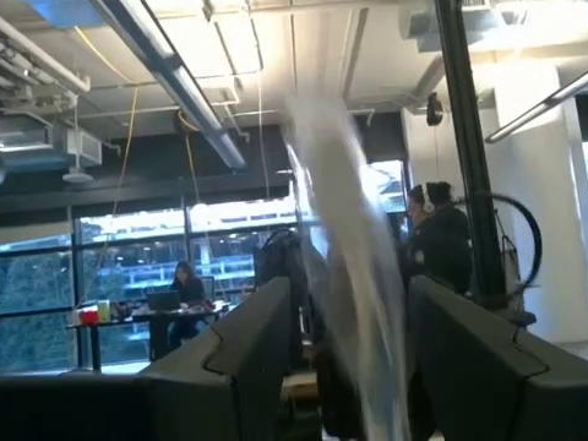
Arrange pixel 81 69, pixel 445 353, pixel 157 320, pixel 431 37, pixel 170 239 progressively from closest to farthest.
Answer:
pixel 445 353
pixel 431 37
pixel 81 69
pixel 157 320
pixel 170 239

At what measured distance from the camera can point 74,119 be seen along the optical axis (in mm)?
4516

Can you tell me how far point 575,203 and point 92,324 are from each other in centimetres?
530.9

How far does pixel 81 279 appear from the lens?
479.0 cm

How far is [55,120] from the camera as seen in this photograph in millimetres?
4460

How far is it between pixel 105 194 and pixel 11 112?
135.2 cm

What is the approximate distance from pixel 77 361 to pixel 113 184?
6.824 ft

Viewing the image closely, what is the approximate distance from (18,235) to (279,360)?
585.3 cm

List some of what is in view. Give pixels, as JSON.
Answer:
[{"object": "toothbrush", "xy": [347, 245]}]

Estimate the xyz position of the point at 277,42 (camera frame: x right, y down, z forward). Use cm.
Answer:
(-14.2, -159.2, 356.3)

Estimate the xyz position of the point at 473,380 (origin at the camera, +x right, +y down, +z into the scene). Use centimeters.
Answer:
(3.3, 2.9, 6.9)

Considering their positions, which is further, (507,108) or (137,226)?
(137,226)

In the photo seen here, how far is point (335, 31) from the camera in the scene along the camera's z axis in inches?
137.34

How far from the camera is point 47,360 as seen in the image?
4.593 m

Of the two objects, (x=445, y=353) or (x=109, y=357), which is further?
(x=109, y=357)

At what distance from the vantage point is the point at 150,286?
4.714m

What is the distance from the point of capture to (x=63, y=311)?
4.689 m

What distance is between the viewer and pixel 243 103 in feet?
14.860
